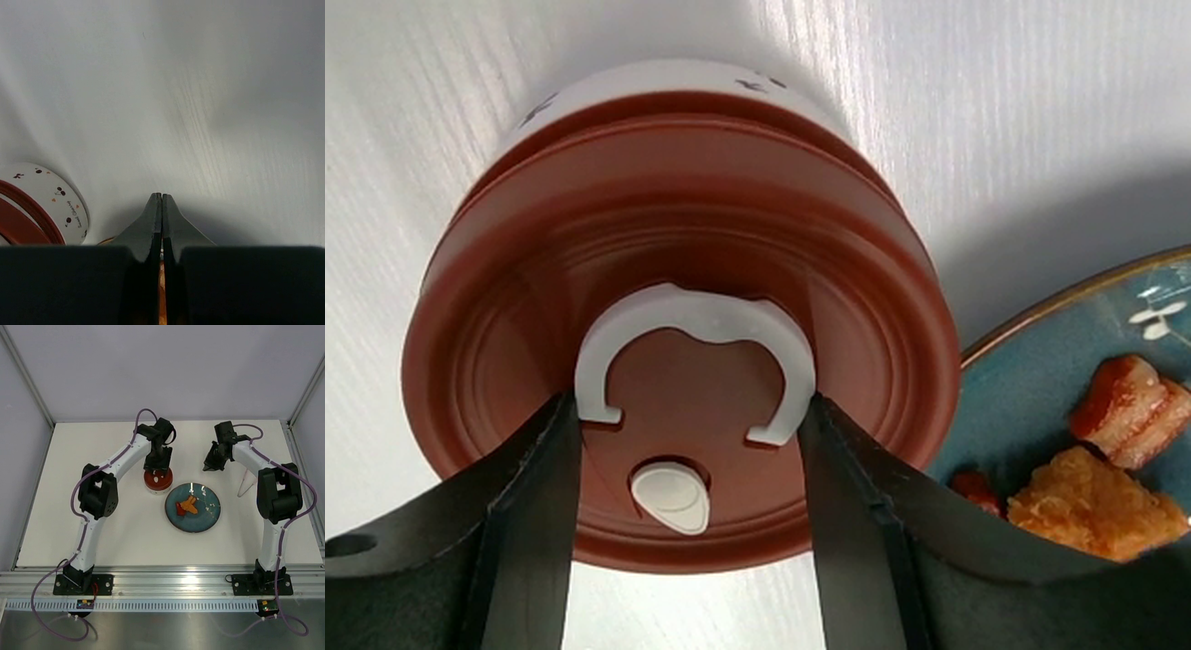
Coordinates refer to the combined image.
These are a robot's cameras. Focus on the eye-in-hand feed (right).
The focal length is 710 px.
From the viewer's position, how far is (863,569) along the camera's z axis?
10.5 centimetres

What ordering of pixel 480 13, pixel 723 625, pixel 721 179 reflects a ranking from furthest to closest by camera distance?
pixel 723 625 → pixel 480 13 → pixel 721 179

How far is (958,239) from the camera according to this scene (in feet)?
0.691

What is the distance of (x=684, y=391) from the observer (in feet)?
0.457

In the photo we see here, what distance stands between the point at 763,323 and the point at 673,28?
8.4 centimetres

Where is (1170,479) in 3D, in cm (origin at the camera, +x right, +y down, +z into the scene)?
(14.9, 5.6, 26.7)

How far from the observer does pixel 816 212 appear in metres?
0.122

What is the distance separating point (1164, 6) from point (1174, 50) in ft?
0.040

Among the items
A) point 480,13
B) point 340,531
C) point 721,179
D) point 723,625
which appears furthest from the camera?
point 723,625

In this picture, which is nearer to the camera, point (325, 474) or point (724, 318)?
point (724, 318)

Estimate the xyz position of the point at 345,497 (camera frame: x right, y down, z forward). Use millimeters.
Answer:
(-145, 61, 240)

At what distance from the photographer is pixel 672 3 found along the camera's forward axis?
0.165 m

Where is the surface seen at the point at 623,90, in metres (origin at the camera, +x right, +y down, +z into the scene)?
(-0.027, -0.047, 0.139)

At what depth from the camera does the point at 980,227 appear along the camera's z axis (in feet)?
0.686

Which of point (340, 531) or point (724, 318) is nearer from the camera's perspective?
point (724, 318)

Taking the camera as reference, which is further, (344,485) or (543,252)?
(344,485)

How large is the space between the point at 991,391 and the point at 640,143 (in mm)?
147

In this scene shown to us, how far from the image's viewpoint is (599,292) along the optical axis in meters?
0.128

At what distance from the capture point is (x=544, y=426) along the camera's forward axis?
11.8cm

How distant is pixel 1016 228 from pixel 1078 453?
0.271ft

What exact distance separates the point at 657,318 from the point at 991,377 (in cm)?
12.5

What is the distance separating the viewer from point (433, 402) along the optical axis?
136 mm

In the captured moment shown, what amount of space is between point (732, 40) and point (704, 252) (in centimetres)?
7.4
